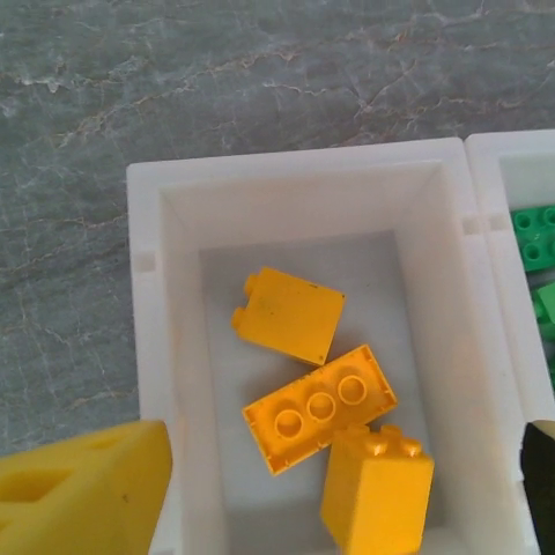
> From the camera's view, does putting your hand on the right side of the orange-yellow brick seen at column 379, row 473 and pushing move the orange-yellow brick seen at column 379, row 473 toward the green brick seen at column 554, row 234?
No.
> To make the orange-yellow brick seen at column 379, row 473 bump the green brick seen at column 554, row 234 by a sideways shove, should the shove go rightward or leftward, as the camera sees it?
Rightward.
